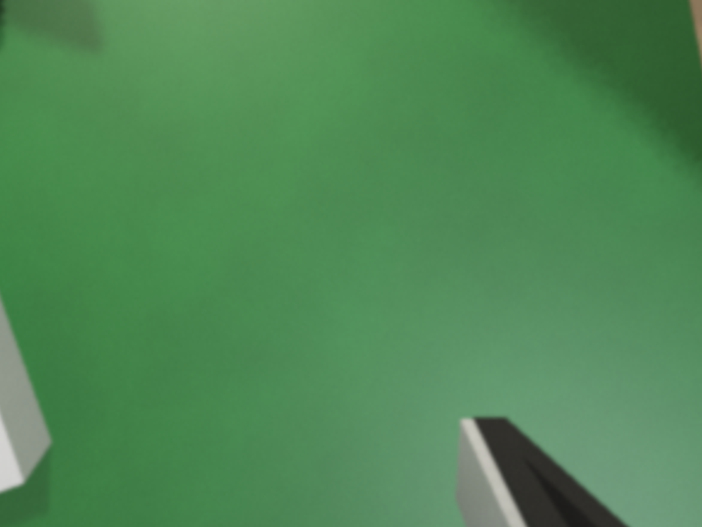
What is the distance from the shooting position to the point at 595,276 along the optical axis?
259 mm

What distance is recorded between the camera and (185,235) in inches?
9.30

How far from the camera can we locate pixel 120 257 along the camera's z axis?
234 millimetres

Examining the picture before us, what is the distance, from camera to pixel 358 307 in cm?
24.8

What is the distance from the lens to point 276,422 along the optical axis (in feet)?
0.816

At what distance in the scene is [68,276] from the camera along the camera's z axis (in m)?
0.232

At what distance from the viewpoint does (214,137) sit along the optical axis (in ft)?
0.766
